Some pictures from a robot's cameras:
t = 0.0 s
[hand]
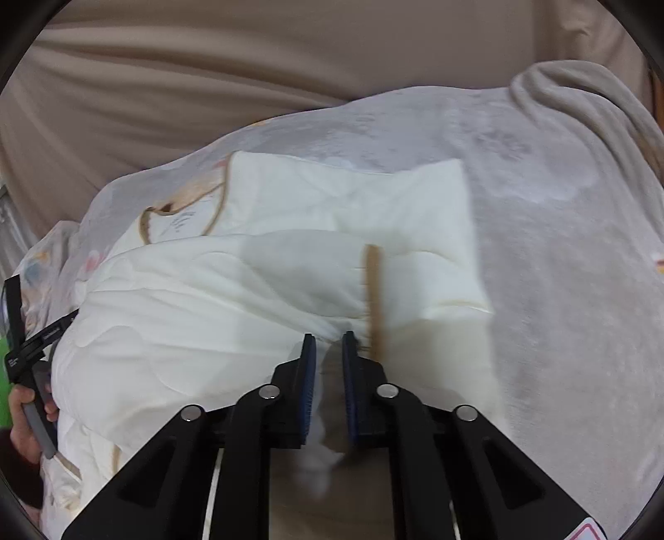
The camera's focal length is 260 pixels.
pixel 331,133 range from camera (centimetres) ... 27.6
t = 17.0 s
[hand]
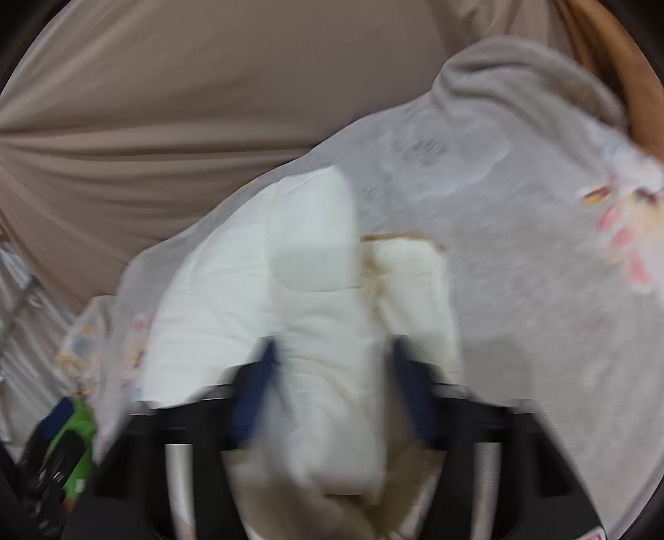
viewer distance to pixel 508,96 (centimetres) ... 21.6
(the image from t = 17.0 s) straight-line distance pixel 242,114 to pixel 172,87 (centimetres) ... 14.3
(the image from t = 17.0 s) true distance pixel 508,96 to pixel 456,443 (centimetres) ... 38.7
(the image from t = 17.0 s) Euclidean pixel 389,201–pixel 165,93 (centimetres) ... 41.5
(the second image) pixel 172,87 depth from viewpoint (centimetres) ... 27.6
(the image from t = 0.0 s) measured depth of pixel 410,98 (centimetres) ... 28.5
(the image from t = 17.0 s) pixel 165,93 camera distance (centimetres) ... 27.8
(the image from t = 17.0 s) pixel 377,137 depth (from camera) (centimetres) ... 36.4
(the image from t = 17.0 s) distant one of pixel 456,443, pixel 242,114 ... pixel 242,114
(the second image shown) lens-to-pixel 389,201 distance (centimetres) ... 28.4
